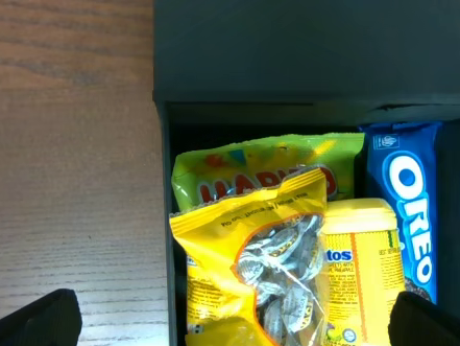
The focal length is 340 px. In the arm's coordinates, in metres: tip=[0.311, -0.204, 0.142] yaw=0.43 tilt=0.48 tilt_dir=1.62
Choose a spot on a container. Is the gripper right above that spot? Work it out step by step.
Container: at (313, 47)
Spot straight below the gripper: (208, 266)
Gap right in the image ~ 0.055 m
Gap up in the image ~ 0.106 m
Image right, in the arm's axes = (cos(yaw), sin(yaw)) = (cos(0.43), sin(0.43)) = (0.909, 0.417)
Image up, in the arm's axes = (-sin(yaw), cos(yaw)) = (-0.417, 0.909)
Move = gap right * image right + gap up * image up = 0.055 * (0.909, 0.417) + 0.106 * (-0.417, 0.909) = (0.006, 0.119) m
New position = tip + move = (0.311, -0.204) + (0.006, 0.119) = (0.317, -0.085) m
Distance to move = sqrt(0.006**2 + 0.119**2) = 0.119 m
Lined up (within 0.02 m)? 0.119 >= 0.02, so no
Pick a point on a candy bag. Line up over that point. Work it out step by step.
Candy bag: at (255, 261)
Spot straight below the gripper: (208, 266)
Gap right in the image ~ 0.020 m
Gap up in the image ~ 0.001 m
Image right, in the arm's axes = (cos(yaw), sin(yaw)) = (cos(0.43), sin(0.43)) = (0.909, 0.417)
Image up, in the arm's axes = (-sin(yaw), cos(yaw)) = (-0.417, 0.909)
Move = gap right * image right + gap up * image up = 0.020 * (0.909, 0.417) + 0.001 * (-0.417, 0.909) = (0.018, 0.009) m
New position = tip + move = (0.311, -0.204) + (0.018, 0.009) = (0.329, -0.195) m
Distance to move = sqrt(0.018**2 + 0.009**2) = 0.02012 m
Lined up already (within 0.02 m)? 0.02012 >= 0.02, so no
